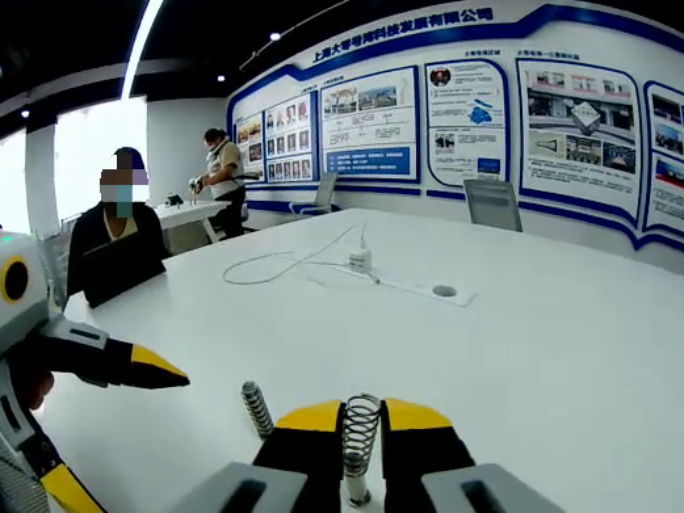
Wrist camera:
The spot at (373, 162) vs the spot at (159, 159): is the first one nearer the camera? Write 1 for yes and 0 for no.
1

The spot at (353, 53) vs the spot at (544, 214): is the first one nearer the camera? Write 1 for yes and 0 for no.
0

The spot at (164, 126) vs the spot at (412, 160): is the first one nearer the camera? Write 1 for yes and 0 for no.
0

